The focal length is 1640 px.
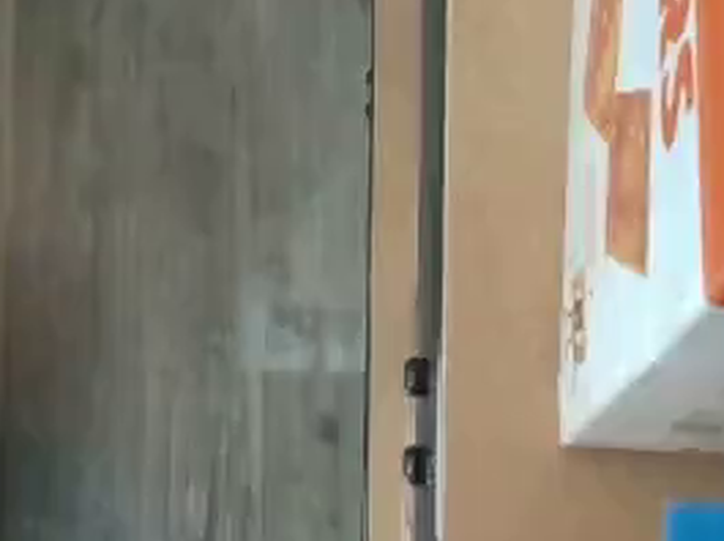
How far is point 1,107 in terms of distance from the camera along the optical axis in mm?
1090

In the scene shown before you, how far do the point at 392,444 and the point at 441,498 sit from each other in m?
0.651

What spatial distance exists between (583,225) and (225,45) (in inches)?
32.68

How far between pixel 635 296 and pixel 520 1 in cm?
11.7

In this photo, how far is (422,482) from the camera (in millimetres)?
361

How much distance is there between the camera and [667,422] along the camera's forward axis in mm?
280

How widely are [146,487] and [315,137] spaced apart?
0.819 ft

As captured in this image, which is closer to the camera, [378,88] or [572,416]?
[572,416]

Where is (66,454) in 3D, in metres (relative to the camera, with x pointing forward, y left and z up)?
(1.038, 0.180, -0.114)

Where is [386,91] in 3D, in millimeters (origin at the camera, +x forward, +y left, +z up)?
(1035, -16, 110)

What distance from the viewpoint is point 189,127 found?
3.579ft

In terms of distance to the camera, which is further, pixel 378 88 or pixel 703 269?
pixel 378 88

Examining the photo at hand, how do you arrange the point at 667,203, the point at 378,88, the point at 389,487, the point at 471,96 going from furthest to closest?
1. the point at 378,88
2. the point at 389,487
3. the point at 471,96
4. the point at 667,203

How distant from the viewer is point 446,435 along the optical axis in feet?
1.059

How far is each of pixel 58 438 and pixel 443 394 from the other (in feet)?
2.449

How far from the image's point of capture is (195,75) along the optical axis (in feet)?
3.607

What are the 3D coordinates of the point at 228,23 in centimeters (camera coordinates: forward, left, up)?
(110.9, 8.5, 16.0)

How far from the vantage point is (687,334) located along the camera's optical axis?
0.698 ft

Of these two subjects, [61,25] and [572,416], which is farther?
[61,25]

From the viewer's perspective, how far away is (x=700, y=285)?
198 millimetres

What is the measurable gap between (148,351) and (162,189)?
105mm

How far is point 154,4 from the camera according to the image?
1.110 m

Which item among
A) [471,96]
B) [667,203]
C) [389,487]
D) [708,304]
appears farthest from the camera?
[389,487]
